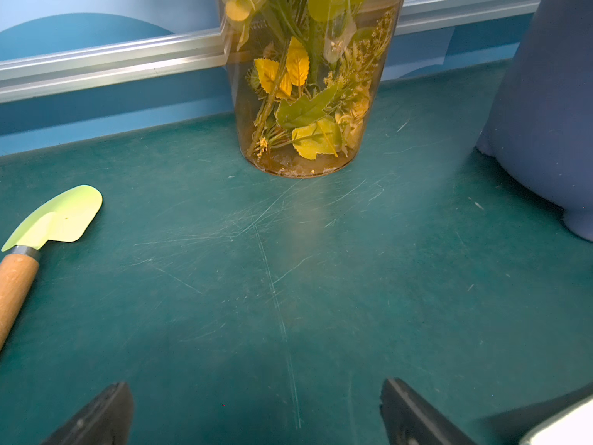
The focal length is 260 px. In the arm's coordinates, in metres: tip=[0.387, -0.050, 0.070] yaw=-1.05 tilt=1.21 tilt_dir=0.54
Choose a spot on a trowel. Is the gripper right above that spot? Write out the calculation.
Trowel: pixel (23, 267)
Going straight down, the gripper lands at: (265, 406)
Error right in the image ≈ -0.177 m
Error up in the image ≈ 0.082 m
Image right, in the arm's axes = (cos(yaw), sin(yaw)) = (cos(-1.05), sin(-1.05)) = (0.498, -0.867)
Image up, in the arm's axes = (-sin(yaw), cos(yaw)) = (0.867, 0.498)
Move = error right · image right + error up · image up = -0.177 · (0.498, -0.867) + 0.082 · (0.867, 0.498) = (-0.017, 0.194) m
Goal = tip + move = (0.387, -0.050) + (-0.017, 0.194) = (0.370, 0.144) m
Length of the move = √((-0.017)² + 0.194²) = 0.195 m
Lined up (within 0.02 m)? 0.195 ≥ 0.02, so no
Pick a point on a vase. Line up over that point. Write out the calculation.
Vase: pixel (308, 106)
Going straight down, the gripper lands at: (265, 406)
Error right in the image ≈ 0.043 m
Error up in the image ≈ 0.185 m
Image right, in the arm's axes = (cos(yaw), sin(yaw)) = (cos(-1.05), sin(-1.05)) = (0.498, -0.867)
Image up, in the arm's axes = (-sin(yaw), cos(yaw)) = (0.867, 0.498)
Move = error right · image right + error up · image up = 0.043 · (0.498, -0.867) + 0.185 · (0.867, 0.498) = (0.182, 0.055) m
Goal = tip + move = (0.387, -0.050) + (0.182, 0.055) = (0.569, 0.005) m
Length of the move = √(0.182² + 0.055²) = 0.190 m
Lined up to begin with (within 0.02 m)? 0.190 ≥ 0.02, so no
